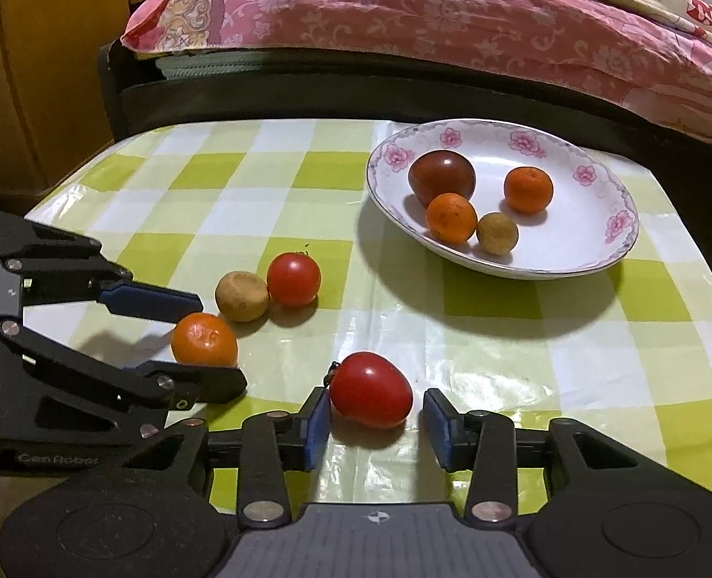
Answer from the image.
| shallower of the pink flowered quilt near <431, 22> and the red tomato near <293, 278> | red tomato |
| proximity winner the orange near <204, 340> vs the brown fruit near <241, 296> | orange |
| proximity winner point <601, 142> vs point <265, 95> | point <601, 142> |
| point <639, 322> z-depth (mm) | 182 |
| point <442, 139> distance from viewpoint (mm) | 286 |
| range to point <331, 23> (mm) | 299 |
